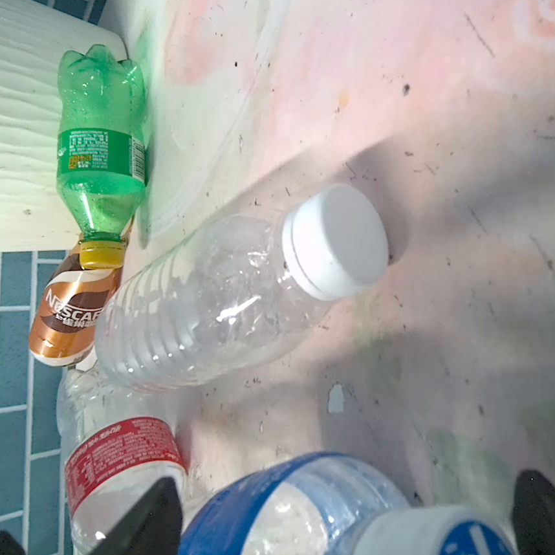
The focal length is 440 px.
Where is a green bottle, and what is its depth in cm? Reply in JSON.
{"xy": [100, 173], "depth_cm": 32.4}
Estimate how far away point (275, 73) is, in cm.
20.9
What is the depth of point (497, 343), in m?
0.114
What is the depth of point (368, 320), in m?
0.152
